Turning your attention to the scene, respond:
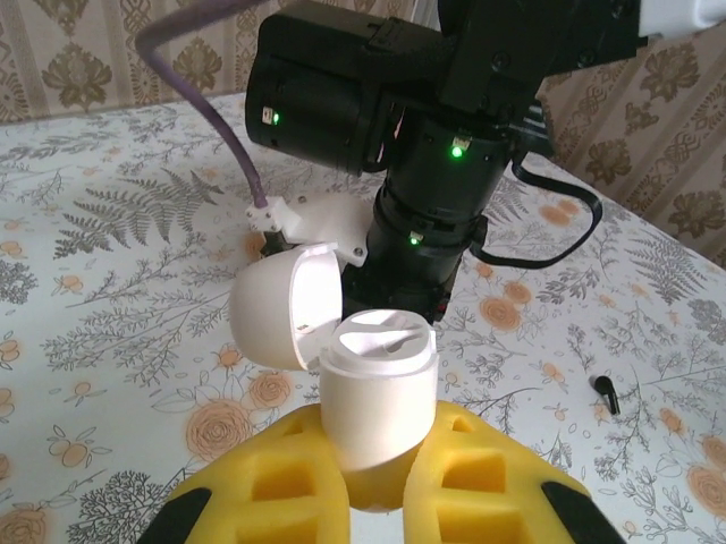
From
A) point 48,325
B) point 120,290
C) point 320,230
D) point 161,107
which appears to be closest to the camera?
point 320,230

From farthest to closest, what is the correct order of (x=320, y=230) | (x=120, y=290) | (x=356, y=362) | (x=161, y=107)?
(x=161, y=107) → (x=120, y=290) → (x=320, y=230) → (x=356, y=362)

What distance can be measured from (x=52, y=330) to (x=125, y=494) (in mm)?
128

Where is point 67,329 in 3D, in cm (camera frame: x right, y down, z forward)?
(-20.4, 3.9, 29.8)

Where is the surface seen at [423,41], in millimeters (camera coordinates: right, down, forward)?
(25, -103, 196)

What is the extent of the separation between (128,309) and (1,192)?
174 millimetres

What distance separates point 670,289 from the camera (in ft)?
1.65

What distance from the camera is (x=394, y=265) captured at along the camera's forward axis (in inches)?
9.94

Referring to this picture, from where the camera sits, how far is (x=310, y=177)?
493 millimetres

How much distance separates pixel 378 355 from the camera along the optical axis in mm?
78

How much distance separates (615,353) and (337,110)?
1.160 ft

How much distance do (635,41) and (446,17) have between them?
0.07 metres

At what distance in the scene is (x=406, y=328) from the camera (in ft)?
0.27

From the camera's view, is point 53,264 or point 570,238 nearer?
point 53,264

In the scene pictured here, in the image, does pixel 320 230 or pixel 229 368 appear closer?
pixel 320 230

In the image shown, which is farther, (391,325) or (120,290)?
(120,290)

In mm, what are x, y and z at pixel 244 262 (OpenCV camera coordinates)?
(-105, -9, 379)

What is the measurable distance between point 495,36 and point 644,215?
2.088 ft

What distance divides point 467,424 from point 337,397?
2.5cm

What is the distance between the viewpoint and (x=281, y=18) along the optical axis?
187 mm

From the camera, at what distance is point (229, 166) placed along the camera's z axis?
472mm

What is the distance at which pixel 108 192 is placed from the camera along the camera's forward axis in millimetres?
401

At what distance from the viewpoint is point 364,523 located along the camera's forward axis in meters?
0.26
